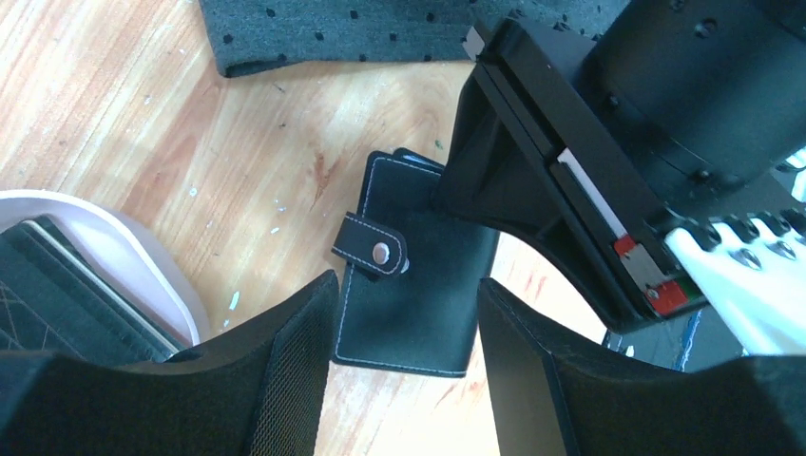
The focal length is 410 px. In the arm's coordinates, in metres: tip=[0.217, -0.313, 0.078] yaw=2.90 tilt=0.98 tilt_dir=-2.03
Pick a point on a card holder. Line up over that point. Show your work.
Card holder: at (418, 254)
Spot straight below the gripper: (383, 278)
Offset right in the image ~ 0.021 m
Offset up in the image ~ 0.011 m
Image right, in the arm's axes = (cos(yaw), sin(yaw)) = (cos(2.90), sin(2.90)) = (-0.971, 0.239)
Image up, in the arm's axes = (-sin(yaw), cos(yaw)) = (-0.239, -0.971)
Move = offset right * image right + offset up * image up = 0.021 * (-0.971, 0.239) + 0.011 * (-0.239, -0.971) = (-0.023, -0.006) m
Target = tip + move = (0.217, -0.313) + (-0.023, -0.006) = (0.194, -0.319) m
Distance to move = sqrt((-0.023)**2 + (-0.006)**2) = 0.024 m
Already lined up (within 0.02 m)? 0.024 >= 0.02, so no
